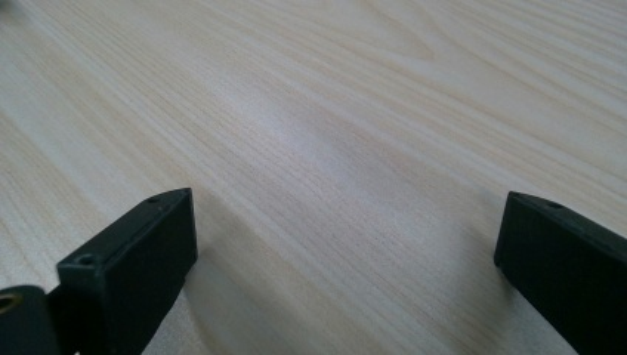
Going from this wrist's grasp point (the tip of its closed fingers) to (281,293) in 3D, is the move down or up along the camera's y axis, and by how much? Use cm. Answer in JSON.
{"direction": "down", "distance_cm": 2.9}

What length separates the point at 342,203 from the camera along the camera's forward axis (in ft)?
0.359

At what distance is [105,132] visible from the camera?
12.3 cm

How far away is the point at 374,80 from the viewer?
13.3cm

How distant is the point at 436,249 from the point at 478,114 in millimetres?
58

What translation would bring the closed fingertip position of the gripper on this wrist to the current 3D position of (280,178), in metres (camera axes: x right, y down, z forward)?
(-0.020, -0.006, 0.002)

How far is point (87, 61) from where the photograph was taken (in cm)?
13.9

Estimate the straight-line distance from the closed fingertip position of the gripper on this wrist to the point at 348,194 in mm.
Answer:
4

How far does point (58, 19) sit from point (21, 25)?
0.016 meters

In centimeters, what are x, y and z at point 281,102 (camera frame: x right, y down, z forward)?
(-1.2, -3.0, 12.9)

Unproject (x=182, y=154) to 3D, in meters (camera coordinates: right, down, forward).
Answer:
(-0.048, -0.008, 0.119)

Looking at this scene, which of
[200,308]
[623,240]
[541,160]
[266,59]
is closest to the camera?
[623,240]

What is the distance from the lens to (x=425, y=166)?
116mm

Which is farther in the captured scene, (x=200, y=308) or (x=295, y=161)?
(x=295, y=161)

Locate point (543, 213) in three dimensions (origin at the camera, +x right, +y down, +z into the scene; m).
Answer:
(0.052, 0.008, 0.072)

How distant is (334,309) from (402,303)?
2.0 centimetres

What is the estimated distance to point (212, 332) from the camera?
92 mm

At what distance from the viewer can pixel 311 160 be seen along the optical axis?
117mm

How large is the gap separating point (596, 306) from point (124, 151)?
14.1 centimetres

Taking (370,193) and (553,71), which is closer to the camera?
(370,193)

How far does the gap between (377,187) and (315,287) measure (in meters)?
0.040

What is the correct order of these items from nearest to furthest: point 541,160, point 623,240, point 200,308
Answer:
point 623,240, point 200,308, point 541,160

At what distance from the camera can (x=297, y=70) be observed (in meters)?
0.136

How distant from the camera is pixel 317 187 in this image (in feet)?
0.369

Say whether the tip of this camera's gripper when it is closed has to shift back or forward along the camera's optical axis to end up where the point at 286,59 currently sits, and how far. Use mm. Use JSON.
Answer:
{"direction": "forward", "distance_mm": 26}

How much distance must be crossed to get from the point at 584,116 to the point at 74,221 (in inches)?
7.52

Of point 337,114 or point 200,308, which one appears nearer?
point 200,308
